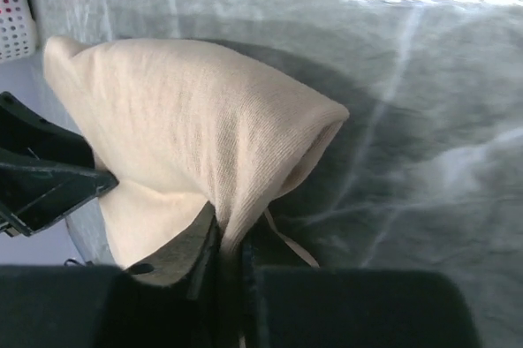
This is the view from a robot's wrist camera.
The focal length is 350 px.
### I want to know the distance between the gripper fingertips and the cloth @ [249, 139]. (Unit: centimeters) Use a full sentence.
The distance separating the cloth @ [249, 139] from the fingertips is 5.1 centimeters.

